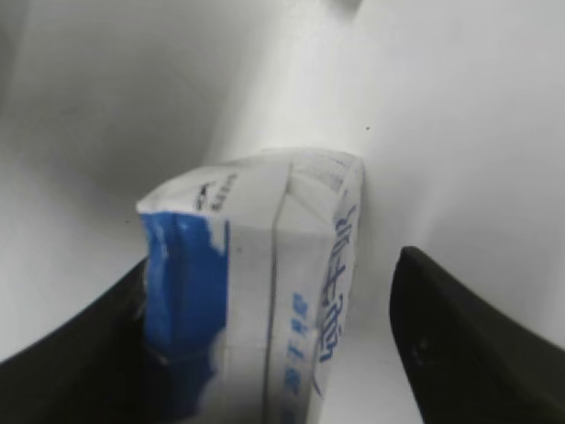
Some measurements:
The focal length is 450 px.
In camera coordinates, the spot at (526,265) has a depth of 15.8 centimeters.
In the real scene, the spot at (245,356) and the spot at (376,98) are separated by 10.9 centimeters, point to point.
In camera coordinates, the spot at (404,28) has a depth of 15.1 centimeters.
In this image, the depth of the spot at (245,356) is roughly 7.7 centimeters.
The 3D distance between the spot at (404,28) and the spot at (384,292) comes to 9.4 centimeters.
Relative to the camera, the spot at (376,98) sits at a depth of 15.6 centimeters.
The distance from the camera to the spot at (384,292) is 16.8 centimeters.
